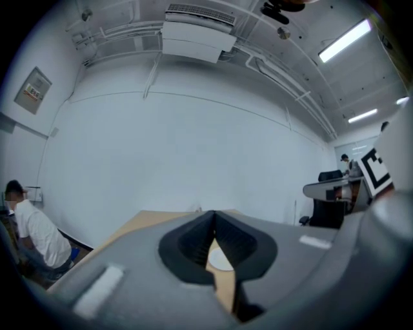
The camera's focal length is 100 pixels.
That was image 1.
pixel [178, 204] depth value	92.0 centimeters
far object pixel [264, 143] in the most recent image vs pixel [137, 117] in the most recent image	pixel [264, 143] in the most recent image
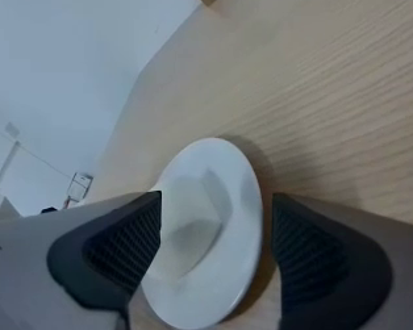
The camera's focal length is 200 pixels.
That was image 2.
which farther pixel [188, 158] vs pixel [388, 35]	pixel [188, 158]
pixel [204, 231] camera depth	17.0 centimeters
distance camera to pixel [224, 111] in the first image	126.3 centimeters
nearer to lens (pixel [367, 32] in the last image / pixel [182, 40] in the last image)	pixel [367, 32] in the last image
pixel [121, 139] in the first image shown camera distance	86.7 centimeters
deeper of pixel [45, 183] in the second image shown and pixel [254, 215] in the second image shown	pixel [45, 183] in the second image shown
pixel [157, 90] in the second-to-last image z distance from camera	106.5 centimeters
